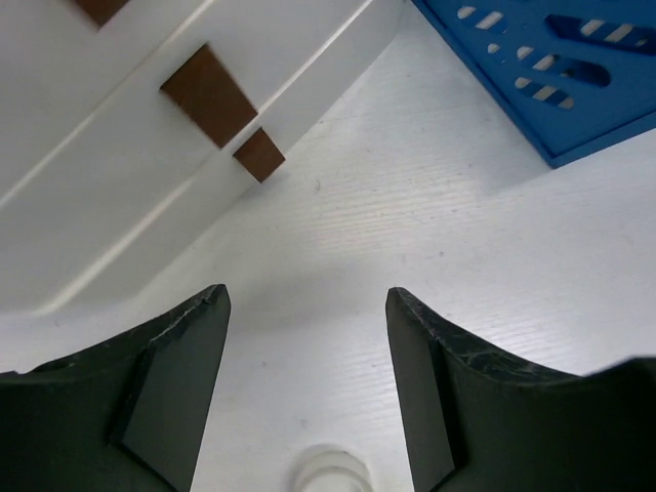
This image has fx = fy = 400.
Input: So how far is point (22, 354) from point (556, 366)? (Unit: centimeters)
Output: About 34.4 centimeters
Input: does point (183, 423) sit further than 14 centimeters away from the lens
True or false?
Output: False
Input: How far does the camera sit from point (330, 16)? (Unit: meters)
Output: About 0.168 meters
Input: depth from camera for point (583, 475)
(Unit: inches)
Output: About 1.7 inches
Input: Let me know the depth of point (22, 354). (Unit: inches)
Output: About 10.3 inches
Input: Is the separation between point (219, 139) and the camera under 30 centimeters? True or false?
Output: True
